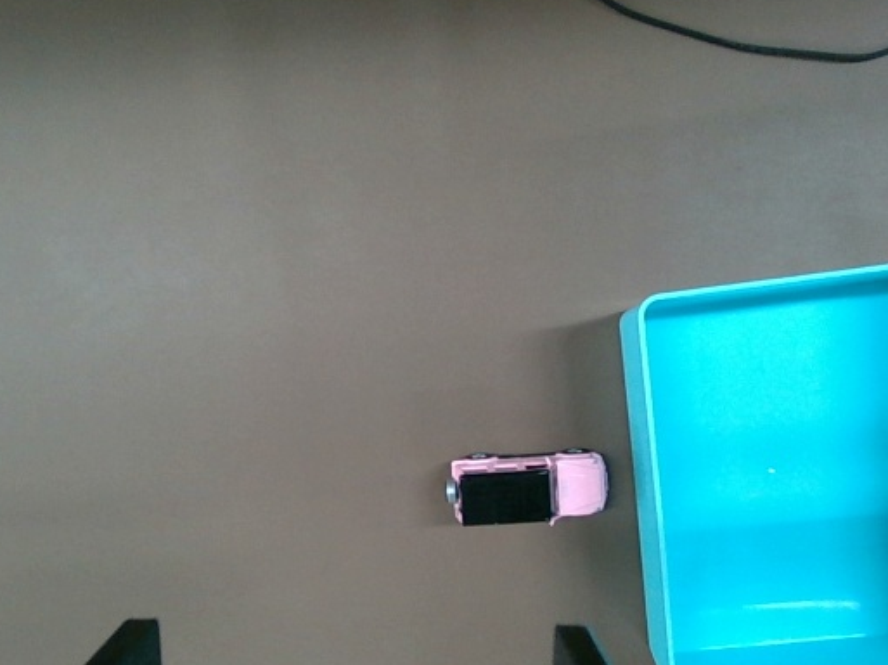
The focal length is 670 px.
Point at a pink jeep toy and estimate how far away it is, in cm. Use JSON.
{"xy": [535, 485], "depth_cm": 52.8}
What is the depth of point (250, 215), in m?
0.568
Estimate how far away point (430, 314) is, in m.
0.565
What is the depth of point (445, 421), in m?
0.575
